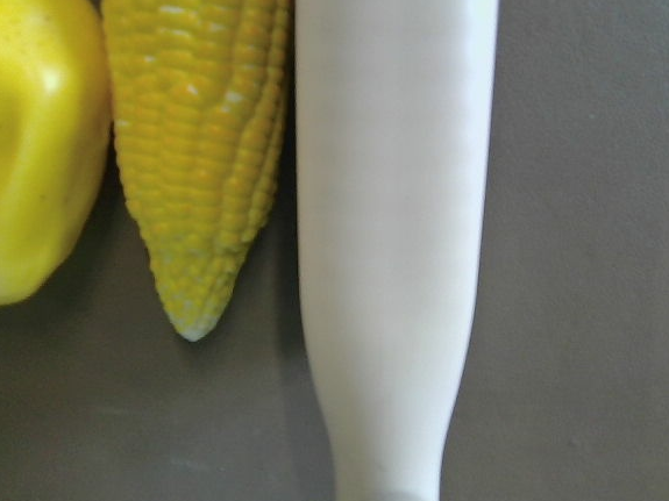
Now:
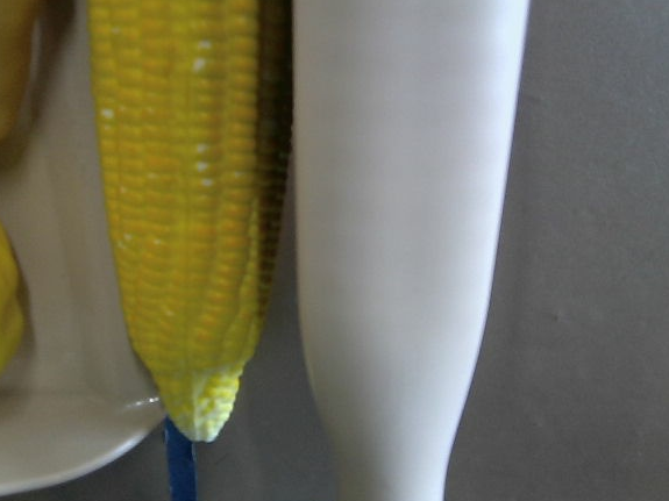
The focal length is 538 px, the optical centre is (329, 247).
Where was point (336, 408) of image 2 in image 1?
moved
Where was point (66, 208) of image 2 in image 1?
out of view
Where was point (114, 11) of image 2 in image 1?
out of view
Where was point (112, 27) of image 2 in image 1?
out of view
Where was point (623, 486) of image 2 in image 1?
hidden
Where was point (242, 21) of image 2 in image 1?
out of view
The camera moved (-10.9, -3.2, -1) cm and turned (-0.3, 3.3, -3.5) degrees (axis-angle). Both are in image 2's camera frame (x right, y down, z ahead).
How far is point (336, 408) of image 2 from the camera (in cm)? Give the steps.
In image 1: it moved, so can't triangulate
Depth ≈ 10.2 cm
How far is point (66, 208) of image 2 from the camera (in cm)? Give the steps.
In image 1: out of view, so can't triangulate
Depth ≈ 16.6 cm
